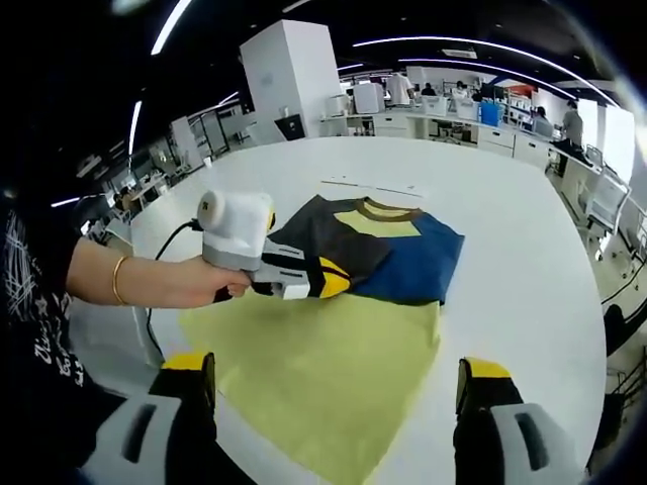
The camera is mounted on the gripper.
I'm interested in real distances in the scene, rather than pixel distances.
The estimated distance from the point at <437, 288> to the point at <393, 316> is 0.067 meters.
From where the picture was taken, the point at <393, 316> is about 0.245 meters away.
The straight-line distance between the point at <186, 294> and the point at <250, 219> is 0.103 meters.
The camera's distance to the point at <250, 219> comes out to 0.176 meters.
